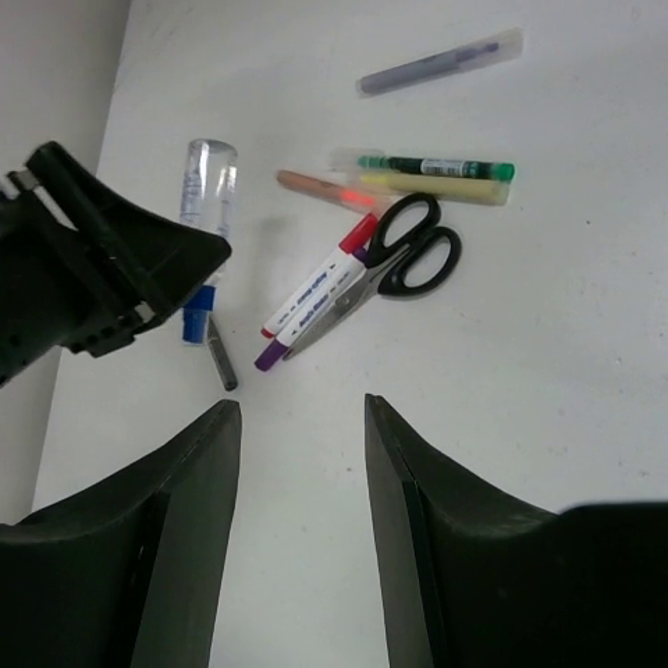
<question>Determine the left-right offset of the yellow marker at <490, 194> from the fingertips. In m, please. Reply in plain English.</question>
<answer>For the fingers to line up with the yellow marker at <490, 194>, the hand should shift 0.103 metres to the right.</answer>
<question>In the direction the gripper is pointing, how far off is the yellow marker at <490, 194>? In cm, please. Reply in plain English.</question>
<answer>The gripper's remaining advance to be level with the yellow marker at <490, 194> is 18.3 centimetres.</answer>
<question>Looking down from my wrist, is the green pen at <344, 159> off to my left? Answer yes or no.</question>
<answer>No.</answer>
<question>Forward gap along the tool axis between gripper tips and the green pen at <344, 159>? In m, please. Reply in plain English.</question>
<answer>Looking down the gripper's axis, the fingertips are behind the green pen at <344, 159> by 0.274 metres.</answer>
